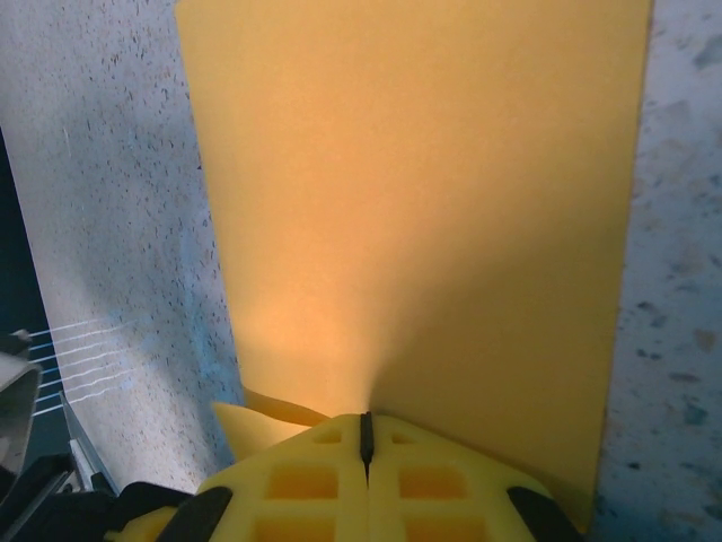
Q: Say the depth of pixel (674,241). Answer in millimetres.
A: That's 49 mm.
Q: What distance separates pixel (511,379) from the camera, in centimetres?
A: About 6.7 cm.
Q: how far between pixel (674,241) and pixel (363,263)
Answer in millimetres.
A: It's about 51 mm.
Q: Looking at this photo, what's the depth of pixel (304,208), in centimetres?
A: Around 9.7 cm.
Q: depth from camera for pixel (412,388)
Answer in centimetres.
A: About 8.4 cm.
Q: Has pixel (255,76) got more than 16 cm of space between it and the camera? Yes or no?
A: No.
